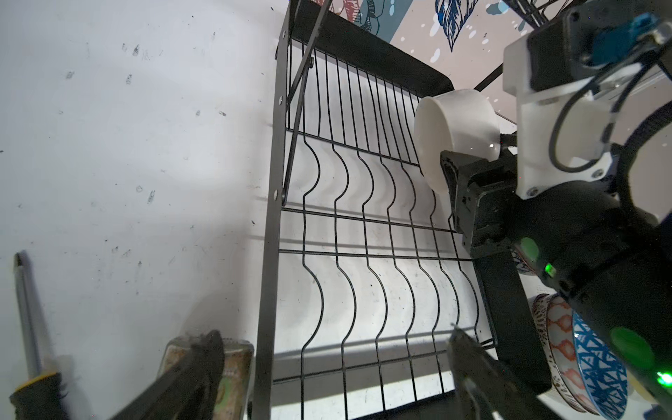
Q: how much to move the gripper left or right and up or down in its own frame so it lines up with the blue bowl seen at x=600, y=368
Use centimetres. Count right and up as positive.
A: 25.2, -14.1
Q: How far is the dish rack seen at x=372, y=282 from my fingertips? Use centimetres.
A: 16.5
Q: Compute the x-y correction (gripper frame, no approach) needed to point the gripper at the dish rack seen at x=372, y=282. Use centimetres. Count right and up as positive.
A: 4.2, -9.4
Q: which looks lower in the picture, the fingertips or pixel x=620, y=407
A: pixel x=620, y=407
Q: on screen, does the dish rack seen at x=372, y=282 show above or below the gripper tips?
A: above
